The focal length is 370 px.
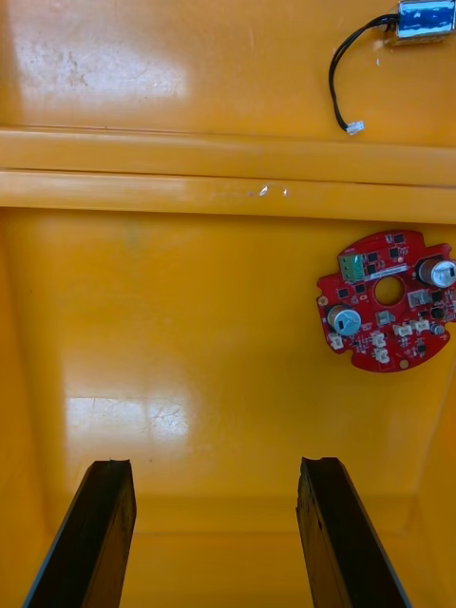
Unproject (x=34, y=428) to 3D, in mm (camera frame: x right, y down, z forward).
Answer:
(-134, 98, 270)

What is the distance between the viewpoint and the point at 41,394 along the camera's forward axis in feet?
0.855

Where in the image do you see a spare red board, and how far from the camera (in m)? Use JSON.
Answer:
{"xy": [389, 300], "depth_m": 0.240}

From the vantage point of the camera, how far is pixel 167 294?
238 mm

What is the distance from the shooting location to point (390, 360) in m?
0.240

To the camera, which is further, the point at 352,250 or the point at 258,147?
the point at 352,250

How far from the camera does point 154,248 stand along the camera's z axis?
22.8 centimetres

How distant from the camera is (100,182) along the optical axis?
154 millimetres

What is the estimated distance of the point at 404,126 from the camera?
0.209 m

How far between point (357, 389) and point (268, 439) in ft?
0.245

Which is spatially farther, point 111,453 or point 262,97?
point 111,453

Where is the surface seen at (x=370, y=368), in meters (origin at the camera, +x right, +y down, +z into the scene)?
(0.099, 0.048, 0.242)

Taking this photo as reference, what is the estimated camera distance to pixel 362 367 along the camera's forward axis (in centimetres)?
24.2

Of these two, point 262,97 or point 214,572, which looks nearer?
point 262,97

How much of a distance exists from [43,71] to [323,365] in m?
0.243

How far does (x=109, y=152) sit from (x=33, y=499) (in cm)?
26.4

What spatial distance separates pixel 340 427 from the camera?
0.276 m

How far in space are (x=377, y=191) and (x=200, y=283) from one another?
0.117m
